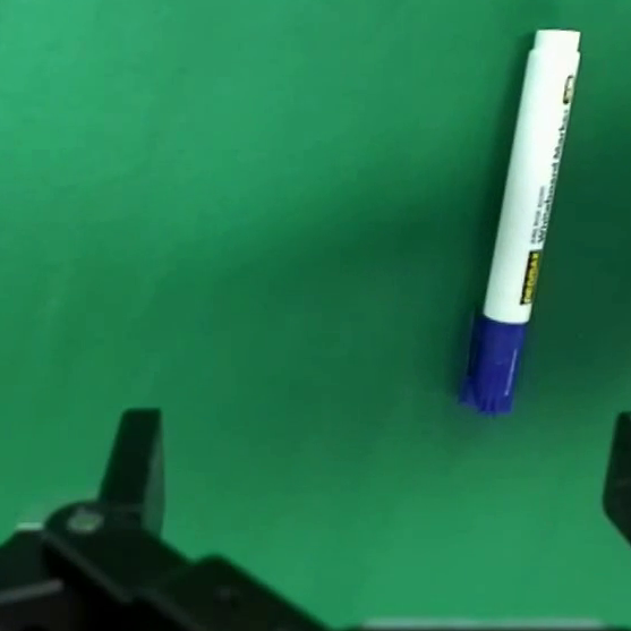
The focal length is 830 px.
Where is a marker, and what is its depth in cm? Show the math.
Location: (500, 326)
Endpoints: (484, 413), (561, 31)
Apparent span = sqrt((561 - 484)^2 + (413 - 31)^2) = 390 px
Physical span ≈ 12.7 cm
Depth = focal length * physical span / apparent span = 830 * 12.7 / 390 = 27.0 cm
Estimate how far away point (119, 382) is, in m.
0.302
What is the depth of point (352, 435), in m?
0.313
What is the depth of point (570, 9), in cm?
26.0
